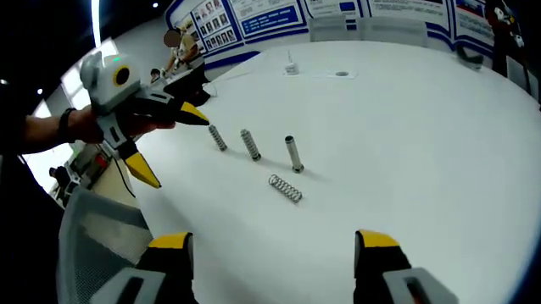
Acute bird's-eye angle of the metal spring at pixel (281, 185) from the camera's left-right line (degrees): 50 deg
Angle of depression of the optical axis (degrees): 39 deg
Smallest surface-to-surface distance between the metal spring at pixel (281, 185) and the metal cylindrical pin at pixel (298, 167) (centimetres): 2.3 centimetres
